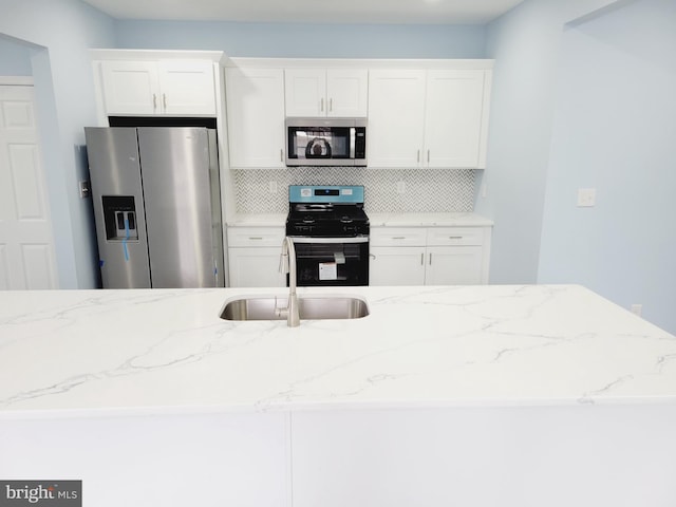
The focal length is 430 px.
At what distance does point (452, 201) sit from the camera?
4215 mm

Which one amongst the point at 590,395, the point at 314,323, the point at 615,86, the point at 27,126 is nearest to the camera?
the point at 590,395

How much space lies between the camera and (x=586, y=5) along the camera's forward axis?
239 cm

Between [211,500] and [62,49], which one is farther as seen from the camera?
[62,49]

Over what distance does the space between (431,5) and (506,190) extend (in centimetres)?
151

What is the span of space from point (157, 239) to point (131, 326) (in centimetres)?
193

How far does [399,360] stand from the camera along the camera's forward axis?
1275mm

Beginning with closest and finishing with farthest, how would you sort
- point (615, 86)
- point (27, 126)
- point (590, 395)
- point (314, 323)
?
1. point (590, 395)
2. point (314, 323)
3. point (615, 86)
4. point (27, 126)

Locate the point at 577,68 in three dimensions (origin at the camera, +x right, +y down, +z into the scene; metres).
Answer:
(1.46, -1.13, 2.66)

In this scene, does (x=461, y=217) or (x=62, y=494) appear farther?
(x=461, y=217)

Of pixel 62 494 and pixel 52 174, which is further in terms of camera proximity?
pixel 52 174

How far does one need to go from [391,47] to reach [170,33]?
6.31 feet

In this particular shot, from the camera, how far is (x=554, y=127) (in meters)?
2.74

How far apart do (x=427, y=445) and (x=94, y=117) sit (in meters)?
3.46

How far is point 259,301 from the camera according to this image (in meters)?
1.87

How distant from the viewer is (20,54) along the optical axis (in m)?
3.24

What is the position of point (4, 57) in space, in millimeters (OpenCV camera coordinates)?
(-2479, -1457, 3234)

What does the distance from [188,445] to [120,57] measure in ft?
10.6

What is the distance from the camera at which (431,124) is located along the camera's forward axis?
12.4ft

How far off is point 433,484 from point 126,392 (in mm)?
867

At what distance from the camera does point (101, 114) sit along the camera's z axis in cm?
343

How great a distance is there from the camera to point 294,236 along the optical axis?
3.61 metres

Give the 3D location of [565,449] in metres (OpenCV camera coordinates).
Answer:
(0.63, 0.54, 1.20)
